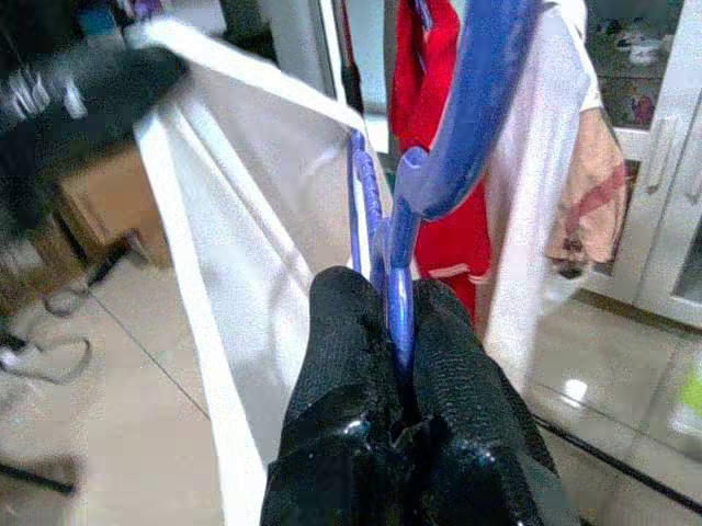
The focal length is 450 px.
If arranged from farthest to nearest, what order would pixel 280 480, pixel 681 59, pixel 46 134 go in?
1. pixel 681 59
2. pixel 46 134
3. pixel 280 480

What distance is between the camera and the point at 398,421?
62mm

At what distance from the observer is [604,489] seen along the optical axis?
32.02 inches

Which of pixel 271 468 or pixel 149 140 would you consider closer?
pixel 271 468

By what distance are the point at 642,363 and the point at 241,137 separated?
3.756 ft

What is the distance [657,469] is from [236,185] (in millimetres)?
1009

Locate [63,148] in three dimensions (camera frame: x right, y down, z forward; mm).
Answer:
(-93, -36, 144)

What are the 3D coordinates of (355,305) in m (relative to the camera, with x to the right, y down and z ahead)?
(0.001, 0.008, 0.076)

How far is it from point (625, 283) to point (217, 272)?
116.7cm

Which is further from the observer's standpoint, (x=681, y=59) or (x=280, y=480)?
(x=681, y=59)

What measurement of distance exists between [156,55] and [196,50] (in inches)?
0.63

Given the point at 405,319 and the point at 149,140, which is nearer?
the point at 405,319

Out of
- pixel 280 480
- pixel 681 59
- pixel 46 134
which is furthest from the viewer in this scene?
pixel 681 59

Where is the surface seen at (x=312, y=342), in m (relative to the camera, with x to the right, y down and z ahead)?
(-0.006, 0.013, 0.071)

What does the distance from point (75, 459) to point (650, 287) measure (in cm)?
141.6

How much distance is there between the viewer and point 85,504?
3.097 ft

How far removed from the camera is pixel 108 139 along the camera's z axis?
15.1 cm

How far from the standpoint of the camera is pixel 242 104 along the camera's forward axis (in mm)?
174

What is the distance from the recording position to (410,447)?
0.199ft

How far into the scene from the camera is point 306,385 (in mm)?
64

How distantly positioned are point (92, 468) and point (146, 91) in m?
1.146

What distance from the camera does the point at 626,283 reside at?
42.12 inches

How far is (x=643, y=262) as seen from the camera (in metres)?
1.009
